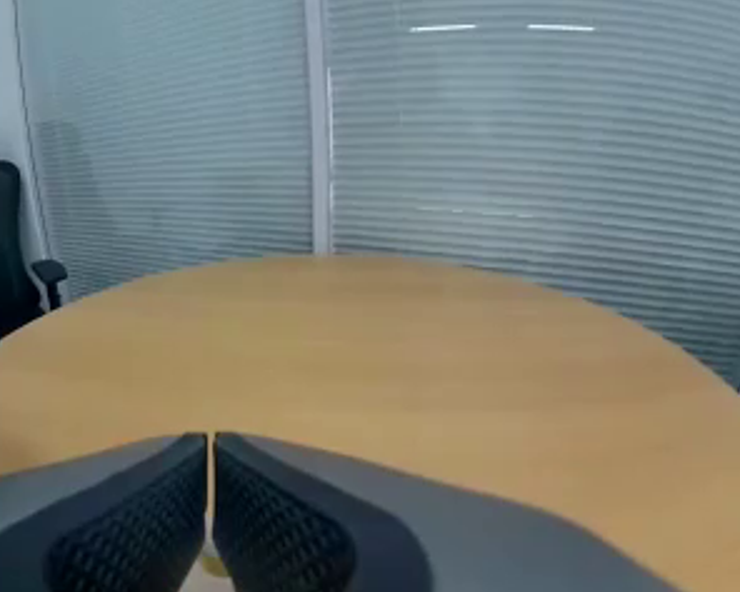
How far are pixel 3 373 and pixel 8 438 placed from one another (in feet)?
0.43

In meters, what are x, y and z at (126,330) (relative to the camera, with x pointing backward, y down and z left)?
(-0.460, 0.060, 0.337)

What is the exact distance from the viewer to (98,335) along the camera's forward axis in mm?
434

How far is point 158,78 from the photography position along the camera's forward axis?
2.480 feet

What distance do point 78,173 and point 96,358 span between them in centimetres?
90.4

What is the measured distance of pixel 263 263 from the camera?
30.44 inches

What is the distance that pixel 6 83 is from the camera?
0.76 metres

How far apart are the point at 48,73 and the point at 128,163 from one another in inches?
18.54

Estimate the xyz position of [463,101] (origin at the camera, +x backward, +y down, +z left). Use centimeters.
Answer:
(-71.9, -36.6, -20.3)

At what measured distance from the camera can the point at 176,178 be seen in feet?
2.85

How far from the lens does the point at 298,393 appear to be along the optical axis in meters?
0.40

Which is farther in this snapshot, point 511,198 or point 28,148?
point 28,148

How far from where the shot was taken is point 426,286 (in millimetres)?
712

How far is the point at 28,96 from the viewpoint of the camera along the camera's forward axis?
80.3cm

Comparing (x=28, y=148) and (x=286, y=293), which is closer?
(x=286, y=293)

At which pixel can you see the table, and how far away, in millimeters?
[451, 345], 523 millimeters

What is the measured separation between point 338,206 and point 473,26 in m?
0.46

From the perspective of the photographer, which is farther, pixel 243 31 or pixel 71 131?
pixel 71 131
